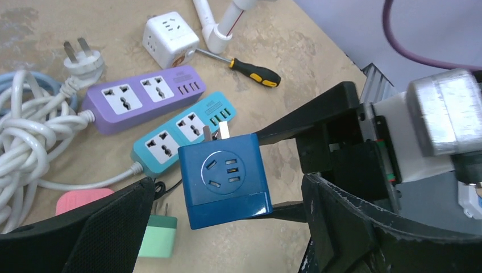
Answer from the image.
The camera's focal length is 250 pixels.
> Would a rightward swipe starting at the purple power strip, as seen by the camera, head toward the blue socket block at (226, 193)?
yes
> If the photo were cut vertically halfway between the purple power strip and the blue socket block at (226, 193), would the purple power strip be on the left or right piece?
left
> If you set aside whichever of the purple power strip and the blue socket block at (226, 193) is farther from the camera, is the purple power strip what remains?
no
